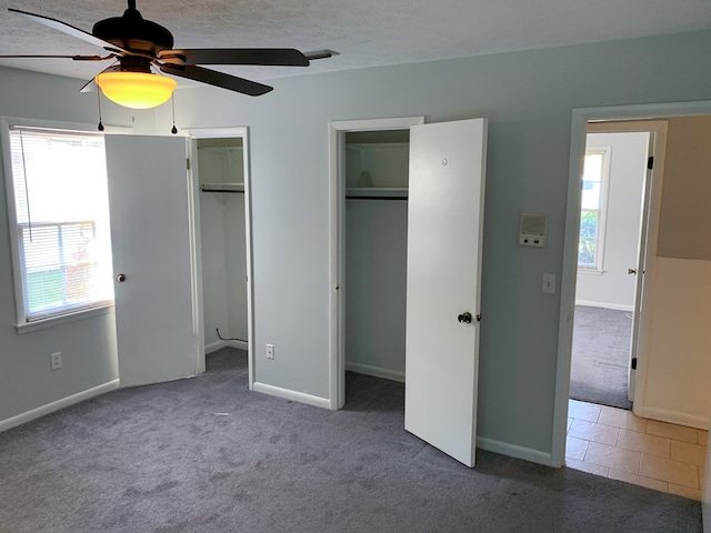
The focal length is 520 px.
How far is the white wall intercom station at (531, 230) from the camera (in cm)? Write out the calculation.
Edges: (533, 213), (533, 247)
Physical size ~ 19.3 cm
Apparent size = 247 - 213 = 34 px
Distance = focal length * physical size / apparent size = 520 * 19.3 / 34 = 295.2 cm
